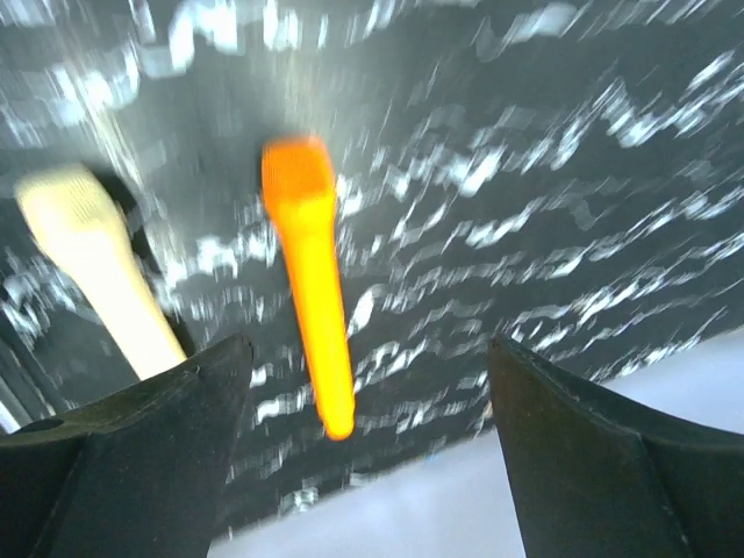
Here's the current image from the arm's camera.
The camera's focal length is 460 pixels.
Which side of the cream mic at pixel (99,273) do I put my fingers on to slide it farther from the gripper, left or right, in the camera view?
Right
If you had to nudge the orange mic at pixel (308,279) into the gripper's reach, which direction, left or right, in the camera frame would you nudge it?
Right
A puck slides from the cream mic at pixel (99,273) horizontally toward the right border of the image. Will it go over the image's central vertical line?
Yes
